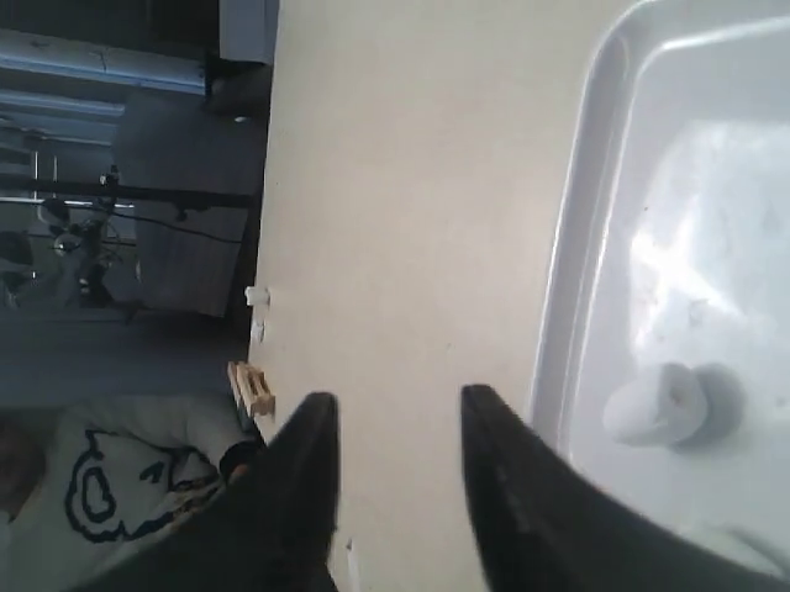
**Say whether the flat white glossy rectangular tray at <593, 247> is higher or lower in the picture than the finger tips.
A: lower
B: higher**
B: higher

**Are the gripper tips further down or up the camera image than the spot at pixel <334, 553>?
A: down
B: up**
B: up

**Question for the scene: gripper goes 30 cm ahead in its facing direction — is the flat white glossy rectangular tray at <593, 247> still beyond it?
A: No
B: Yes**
A: No

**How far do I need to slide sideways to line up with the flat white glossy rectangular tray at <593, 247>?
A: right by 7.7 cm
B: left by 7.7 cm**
A: right by 7.7 cm

